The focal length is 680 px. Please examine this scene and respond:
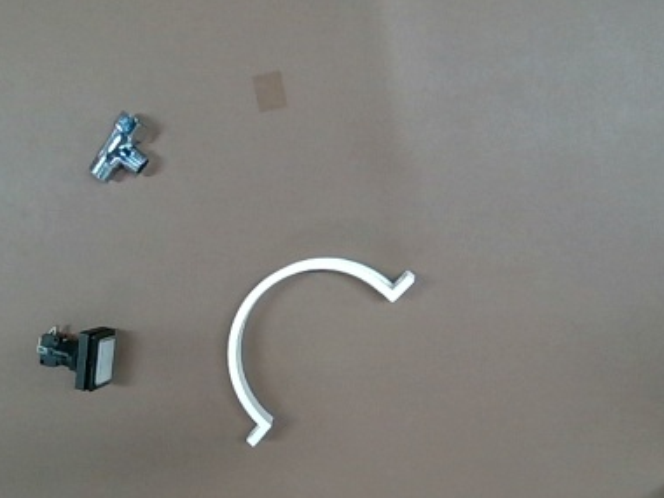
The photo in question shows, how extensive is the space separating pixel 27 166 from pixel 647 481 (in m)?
0.598

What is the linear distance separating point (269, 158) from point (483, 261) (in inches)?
7.76

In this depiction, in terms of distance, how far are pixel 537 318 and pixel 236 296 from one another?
0.255 m

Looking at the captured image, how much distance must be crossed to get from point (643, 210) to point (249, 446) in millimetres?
389

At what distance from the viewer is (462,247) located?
56.9cm

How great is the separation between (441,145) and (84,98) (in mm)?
298

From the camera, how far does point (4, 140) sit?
0.573 m

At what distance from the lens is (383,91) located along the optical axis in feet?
1.846

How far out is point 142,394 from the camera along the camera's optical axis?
583 mm

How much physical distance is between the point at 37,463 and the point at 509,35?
0.547 m

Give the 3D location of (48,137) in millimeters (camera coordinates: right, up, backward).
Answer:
(-239, 94, -572)

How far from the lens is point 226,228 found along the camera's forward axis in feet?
1.879

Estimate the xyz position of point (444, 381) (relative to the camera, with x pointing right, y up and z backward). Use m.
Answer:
(0.096, -0.114, -0.576)

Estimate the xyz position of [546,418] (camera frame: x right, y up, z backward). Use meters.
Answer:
(0.184, -0.146, -0.576)

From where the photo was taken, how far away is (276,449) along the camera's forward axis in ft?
1.914

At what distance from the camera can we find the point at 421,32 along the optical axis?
22.01 inches

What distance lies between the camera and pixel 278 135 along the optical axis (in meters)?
0.567

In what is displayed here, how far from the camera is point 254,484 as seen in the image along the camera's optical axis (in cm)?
58.6
